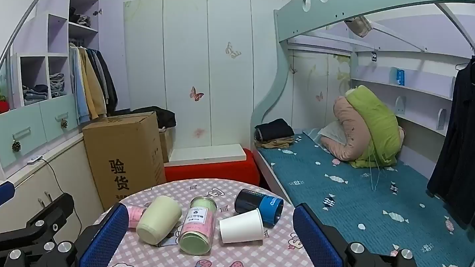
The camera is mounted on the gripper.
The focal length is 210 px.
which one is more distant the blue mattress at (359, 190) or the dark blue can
blue mattress
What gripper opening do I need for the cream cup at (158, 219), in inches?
3.0
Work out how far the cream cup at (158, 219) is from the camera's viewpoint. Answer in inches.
16.8
